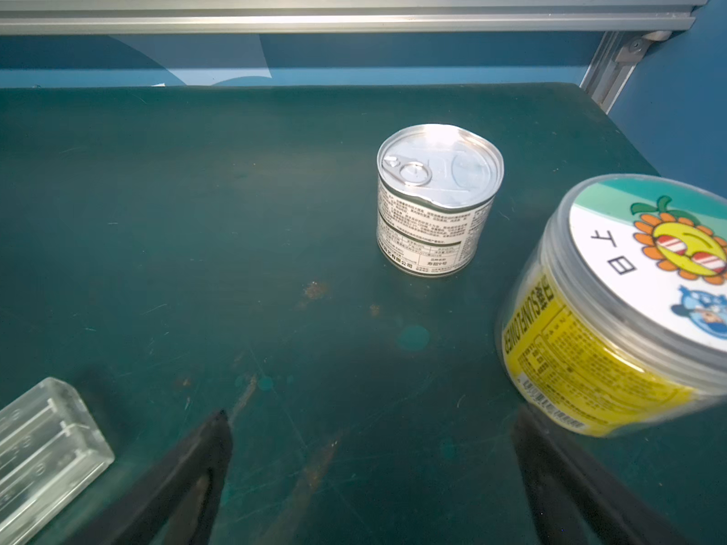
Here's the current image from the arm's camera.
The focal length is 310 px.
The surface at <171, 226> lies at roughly 9.5 inches from the camera.
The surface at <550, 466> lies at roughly 3.2 inches from the camera.
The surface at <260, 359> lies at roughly 7.1 inches from the camera.
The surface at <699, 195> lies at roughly 5.3 inches from the camera.
